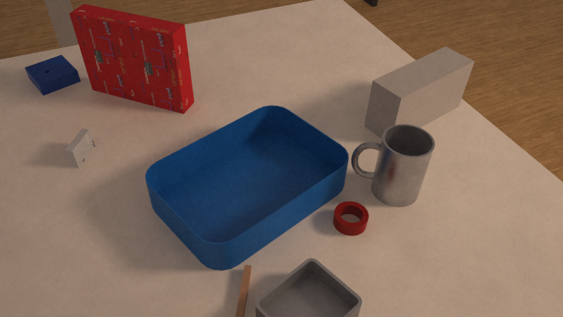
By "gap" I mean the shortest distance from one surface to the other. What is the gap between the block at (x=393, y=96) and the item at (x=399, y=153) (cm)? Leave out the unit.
6.9
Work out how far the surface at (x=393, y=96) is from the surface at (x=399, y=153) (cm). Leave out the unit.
14.6
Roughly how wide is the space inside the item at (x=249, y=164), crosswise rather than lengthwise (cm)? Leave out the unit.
18.1
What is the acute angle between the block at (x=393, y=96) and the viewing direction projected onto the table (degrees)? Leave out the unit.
51
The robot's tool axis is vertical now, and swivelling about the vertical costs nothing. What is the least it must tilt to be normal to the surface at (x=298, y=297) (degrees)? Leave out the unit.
0
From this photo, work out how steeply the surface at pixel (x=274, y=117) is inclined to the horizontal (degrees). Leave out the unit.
90
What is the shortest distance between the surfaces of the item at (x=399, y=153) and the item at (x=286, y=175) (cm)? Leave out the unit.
0.5
